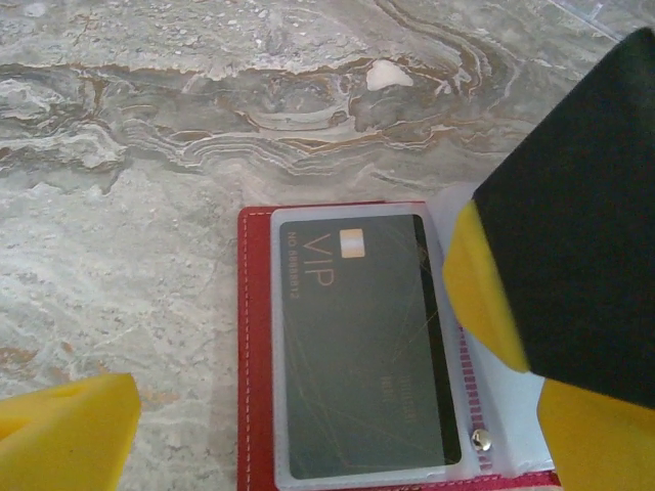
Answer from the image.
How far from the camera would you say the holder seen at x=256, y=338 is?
143 millimetres

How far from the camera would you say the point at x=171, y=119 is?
179 millimetres

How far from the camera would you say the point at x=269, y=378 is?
137 millimetres

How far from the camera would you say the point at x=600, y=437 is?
73 millimetres

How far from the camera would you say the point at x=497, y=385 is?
132 millimetres

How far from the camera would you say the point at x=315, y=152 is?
174 millimetres

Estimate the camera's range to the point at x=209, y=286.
152 millimetres

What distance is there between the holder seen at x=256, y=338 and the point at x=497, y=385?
84 millimetres

